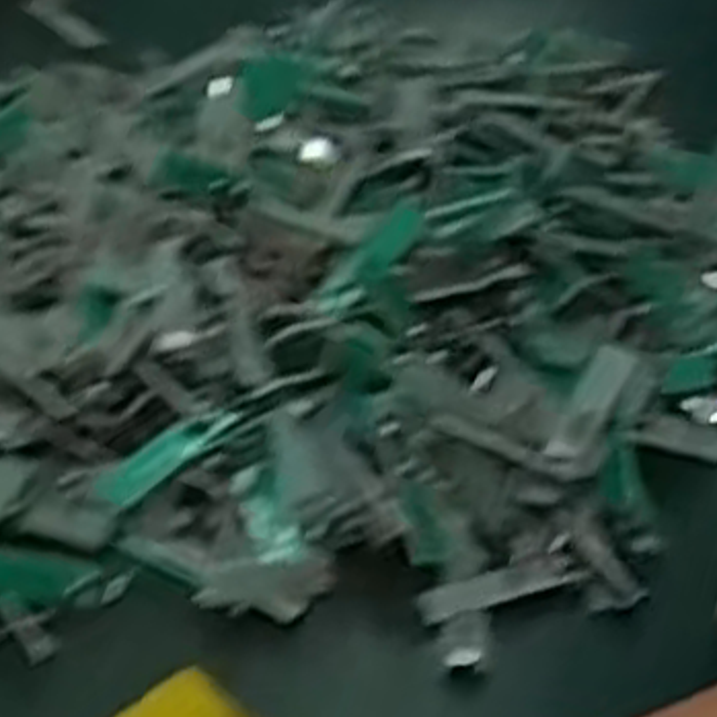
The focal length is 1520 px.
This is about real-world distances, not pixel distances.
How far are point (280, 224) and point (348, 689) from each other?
0.10 metres

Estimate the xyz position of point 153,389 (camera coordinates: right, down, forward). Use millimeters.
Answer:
(-44, 7, 321)

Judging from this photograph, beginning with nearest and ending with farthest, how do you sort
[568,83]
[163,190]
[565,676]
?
1. [565,676]
2. [163,190]
3. [568,83]

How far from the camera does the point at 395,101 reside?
36.7 cm

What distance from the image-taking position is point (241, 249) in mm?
334

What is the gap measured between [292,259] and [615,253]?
8.0 centimetres

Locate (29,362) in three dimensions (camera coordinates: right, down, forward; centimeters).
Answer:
(-7.0, 0.1, 32.1)

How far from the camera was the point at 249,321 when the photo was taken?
1.067ft

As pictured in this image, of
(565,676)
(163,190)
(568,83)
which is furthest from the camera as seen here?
(568,83)

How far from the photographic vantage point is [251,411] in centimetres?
32.2

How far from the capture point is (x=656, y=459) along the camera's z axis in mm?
345

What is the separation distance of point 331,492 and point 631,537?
0.214ft

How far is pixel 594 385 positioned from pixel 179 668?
11.0 centimetres

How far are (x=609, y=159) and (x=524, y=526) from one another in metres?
0.10

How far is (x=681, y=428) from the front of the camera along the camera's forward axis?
355mm

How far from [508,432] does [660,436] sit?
43 mm

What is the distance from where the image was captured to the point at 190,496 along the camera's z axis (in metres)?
0.33

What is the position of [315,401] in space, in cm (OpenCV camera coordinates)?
(-0.9, 0.9, 32.1)

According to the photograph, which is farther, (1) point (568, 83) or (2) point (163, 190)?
(1) point (568, 83)

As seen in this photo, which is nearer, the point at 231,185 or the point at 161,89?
the point at 231,185

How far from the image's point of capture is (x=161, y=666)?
0.980 feet

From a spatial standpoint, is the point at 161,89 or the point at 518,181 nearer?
the point at 518,181

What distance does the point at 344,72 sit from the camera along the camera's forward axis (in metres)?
0.38
